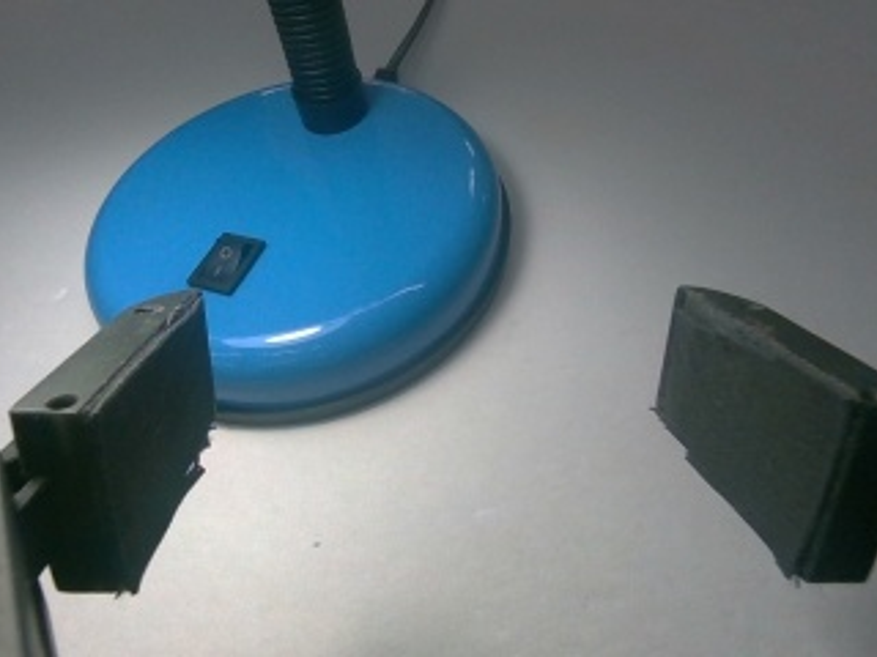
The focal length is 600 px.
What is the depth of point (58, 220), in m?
0.236
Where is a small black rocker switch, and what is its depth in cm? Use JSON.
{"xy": [226, 261], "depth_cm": 17.1}
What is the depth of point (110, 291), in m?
0.173
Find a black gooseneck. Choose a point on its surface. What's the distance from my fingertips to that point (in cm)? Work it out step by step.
Where the fingertips would meet: at (440, 362), depth ≈ 11.2 cm
Black gooseneck: at (313, 64), depth ≈ 18.6 cm
Forward = object depth - fingertip depth = 18.6 - 11.2 = 7.4 cm
Right of the fingertips ≈ -3.4 cm
Down from the fingertips ≈ -8.9 cm
Distance = sqrt(forward^2 + right^2 + down^2) = sqrt(7.4^2 + (-3.4)^2 + (-8.9)^2) = 12.1 cm
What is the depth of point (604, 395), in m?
0.158
